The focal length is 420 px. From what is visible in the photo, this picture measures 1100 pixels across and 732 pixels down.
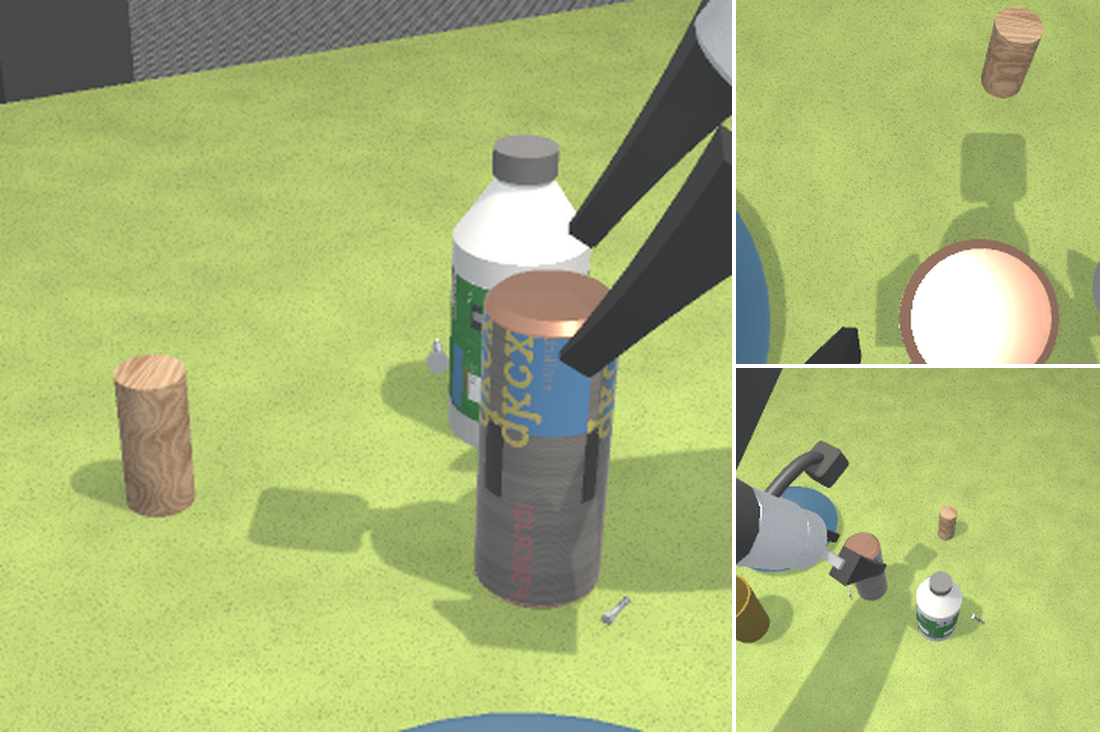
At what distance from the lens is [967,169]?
0.283 meters

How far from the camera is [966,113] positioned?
0.975 feet

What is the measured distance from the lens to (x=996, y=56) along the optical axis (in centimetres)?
26.1

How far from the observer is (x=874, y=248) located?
0.266m

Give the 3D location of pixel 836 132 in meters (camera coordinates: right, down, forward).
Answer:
(-0.059, -0.036, 0.294)

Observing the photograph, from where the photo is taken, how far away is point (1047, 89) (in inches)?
11.97

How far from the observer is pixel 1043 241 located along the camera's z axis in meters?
0.266

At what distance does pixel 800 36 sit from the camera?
32.3 centimetres

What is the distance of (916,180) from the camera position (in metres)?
0.281

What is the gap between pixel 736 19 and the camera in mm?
333
